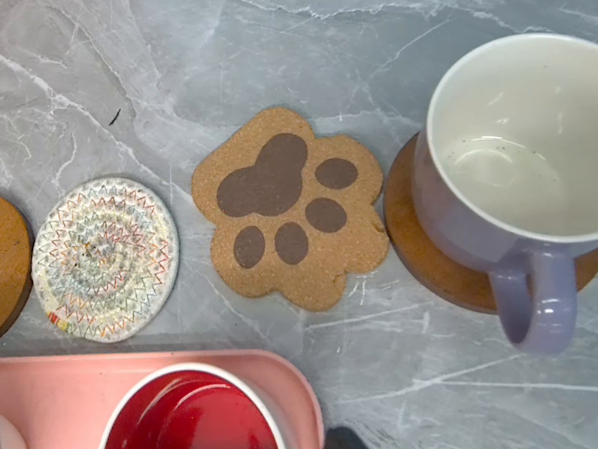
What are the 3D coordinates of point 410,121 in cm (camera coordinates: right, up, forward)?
(6.6, 6.3, 34.8)

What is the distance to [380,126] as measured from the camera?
347 millimetres

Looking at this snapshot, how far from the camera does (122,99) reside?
1.198 feet

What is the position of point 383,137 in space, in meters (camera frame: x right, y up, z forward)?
(0.050, 0.054, 0.345)

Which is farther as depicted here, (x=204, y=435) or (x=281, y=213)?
(x=281, y=213)

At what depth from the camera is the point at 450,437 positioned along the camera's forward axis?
0.30 metres

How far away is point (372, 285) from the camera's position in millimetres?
320

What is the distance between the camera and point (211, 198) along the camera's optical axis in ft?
1.09

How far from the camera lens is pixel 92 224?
331 mm

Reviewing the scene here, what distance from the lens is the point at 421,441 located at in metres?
0.30

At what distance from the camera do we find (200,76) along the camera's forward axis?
366 mm

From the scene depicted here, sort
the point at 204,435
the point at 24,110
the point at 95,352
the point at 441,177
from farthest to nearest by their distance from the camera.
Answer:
1. the point at 24,110
2. the point at 95,352
3. the point at 204,435
4. the point at 441,177

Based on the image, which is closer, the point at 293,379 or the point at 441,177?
the point at 441,177

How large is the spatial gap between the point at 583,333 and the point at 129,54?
0.33 meters

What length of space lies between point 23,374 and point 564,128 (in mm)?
333

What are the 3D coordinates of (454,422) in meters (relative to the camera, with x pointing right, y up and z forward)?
(0.073, -0.092, 0.300)

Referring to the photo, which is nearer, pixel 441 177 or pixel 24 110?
pixel 441 177

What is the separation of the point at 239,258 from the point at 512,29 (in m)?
0.23

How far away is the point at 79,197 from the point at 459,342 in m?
0.25

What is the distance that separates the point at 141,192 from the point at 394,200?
0.16m

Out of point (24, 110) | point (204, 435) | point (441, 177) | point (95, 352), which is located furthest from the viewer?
point (24, 110)

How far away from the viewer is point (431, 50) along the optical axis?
36.0 cm

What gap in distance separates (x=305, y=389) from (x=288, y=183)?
114 millimetres
